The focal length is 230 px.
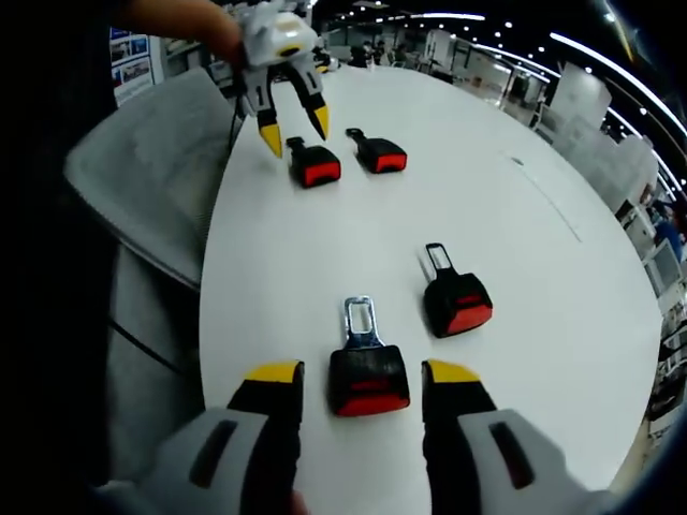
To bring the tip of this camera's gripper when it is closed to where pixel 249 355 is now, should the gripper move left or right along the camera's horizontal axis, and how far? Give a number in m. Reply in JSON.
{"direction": "left", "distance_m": 0.081}

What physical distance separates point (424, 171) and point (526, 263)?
0.193 m

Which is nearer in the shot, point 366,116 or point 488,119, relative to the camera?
point 366,116

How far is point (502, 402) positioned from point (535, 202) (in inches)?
13.95

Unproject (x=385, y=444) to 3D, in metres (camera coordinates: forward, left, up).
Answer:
(0.119, -0.024, -0.126)

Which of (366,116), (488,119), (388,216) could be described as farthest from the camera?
(488,119)

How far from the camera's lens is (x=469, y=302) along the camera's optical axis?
156 mm

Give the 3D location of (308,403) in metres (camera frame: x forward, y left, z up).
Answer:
(0.134, 0.029, -0.098)

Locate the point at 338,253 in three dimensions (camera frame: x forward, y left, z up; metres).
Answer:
(0.209, 0.011, 0.008)

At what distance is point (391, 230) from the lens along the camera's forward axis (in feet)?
0.754

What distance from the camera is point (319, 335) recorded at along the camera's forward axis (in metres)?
0.164

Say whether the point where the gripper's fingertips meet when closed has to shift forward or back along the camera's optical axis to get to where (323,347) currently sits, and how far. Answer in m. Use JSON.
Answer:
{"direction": "forward", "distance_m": 0.034}

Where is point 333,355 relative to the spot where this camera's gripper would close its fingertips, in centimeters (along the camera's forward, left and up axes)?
(1.3, 1.6, 0.1)

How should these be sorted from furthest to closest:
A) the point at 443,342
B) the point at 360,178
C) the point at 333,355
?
1. the point at 360,178
2. the point at 443,342
3. the point at 333,355

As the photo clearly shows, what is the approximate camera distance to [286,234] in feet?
0.717

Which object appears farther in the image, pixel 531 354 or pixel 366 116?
pixel 366 116

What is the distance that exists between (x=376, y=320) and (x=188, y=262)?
0.642 feet

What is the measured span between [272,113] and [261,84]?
4.3 centimetres

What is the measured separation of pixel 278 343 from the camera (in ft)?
0.516

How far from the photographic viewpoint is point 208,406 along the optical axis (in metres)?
0.121

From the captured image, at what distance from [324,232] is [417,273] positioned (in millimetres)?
97

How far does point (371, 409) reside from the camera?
0.395 ft

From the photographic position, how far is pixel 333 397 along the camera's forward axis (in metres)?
0.135

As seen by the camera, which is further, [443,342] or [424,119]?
[424,119]

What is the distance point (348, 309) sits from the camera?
0.571ft

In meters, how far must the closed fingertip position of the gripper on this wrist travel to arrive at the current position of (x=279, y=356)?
0.063

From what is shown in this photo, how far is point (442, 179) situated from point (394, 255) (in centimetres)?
16.9
